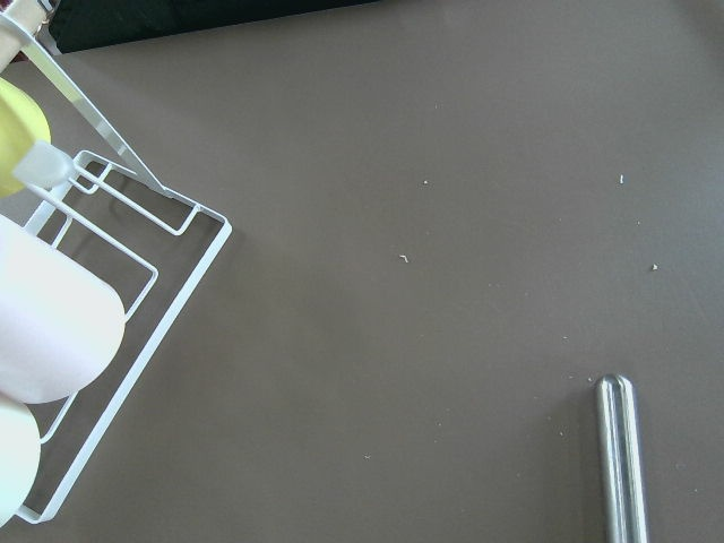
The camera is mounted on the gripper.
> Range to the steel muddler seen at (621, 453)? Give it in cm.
approx. 32.7cm
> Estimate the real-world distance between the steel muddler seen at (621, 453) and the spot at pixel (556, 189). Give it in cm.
approx. 18.8cm
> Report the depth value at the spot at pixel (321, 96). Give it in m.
approx. 0.423m
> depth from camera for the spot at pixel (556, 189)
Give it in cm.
approx. 39.3cm
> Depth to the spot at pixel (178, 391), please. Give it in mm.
approx. 353mm
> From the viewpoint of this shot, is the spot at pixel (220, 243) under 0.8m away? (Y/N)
Y
